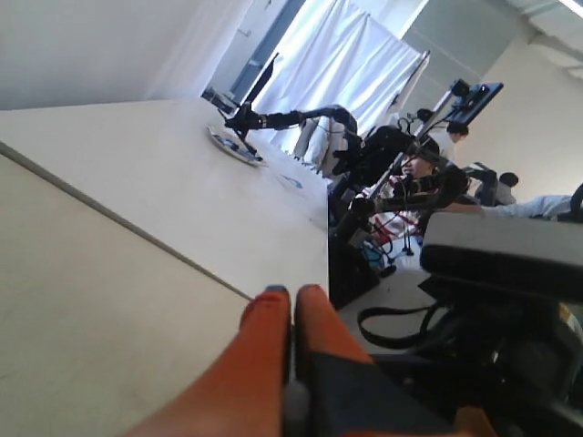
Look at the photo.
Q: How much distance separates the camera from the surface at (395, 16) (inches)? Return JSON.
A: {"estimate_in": 209.4}
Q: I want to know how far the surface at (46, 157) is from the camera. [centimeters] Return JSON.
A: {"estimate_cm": 83.0}
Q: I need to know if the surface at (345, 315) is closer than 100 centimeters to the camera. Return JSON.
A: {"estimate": false}
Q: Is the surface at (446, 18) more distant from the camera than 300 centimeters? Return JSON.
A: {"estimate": true}
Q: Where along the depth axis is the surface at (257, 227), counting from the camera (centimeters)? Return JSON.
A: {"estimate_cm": 114.6}
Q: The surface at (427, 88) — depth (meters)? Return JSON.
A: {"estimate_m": 5.627}
